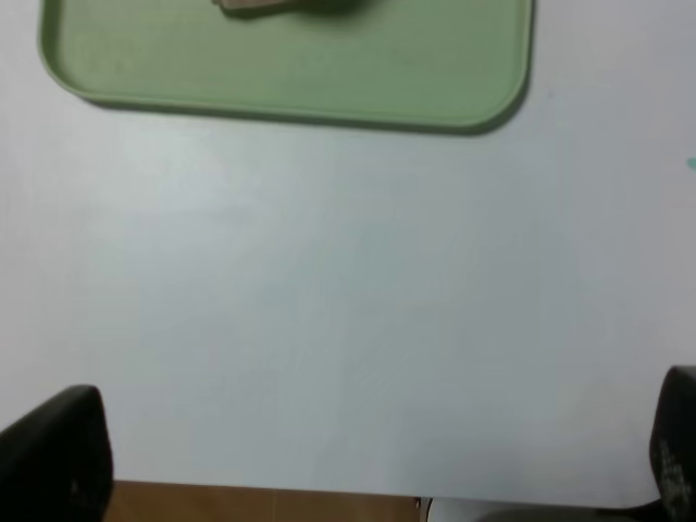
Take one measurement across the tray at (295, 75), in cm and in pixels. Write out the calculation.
Actual span ≈ 27.1 cm
Opposite edges: (47, 66), (529, 66)
Span in the image = 529 - 47 = 482 px
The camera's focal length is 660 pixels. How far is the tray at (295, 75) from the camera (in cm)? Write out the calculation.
Depth = focal length × actual span / span in the image = 660 × 27.1 / 482 = 37.1 cm
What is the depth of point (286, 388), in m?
0.37
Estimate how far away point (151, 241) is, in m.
0.38
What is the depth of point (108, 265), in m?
0.38
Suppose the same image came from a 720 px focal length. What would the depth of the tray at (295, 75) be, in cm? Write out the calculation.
Depth = focal length × actual span / span in the image = 720 × 27.1 / 482 = 40.5 cm
